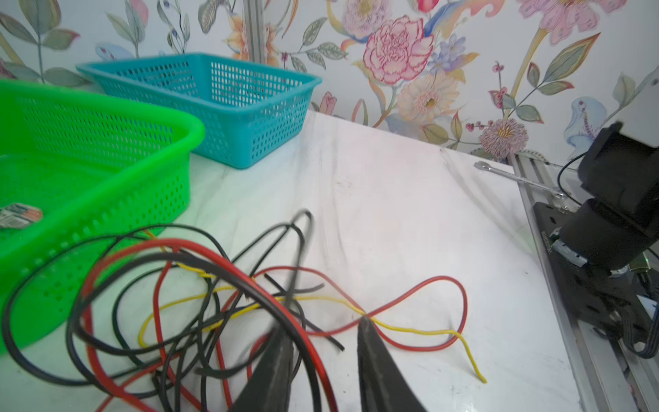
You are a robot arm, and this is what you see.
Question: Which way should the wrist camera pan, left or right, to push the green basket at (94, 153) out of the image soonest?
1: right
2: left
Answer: 1

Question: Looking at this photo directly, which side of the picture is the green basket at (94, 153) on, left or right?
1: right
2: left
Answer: 2

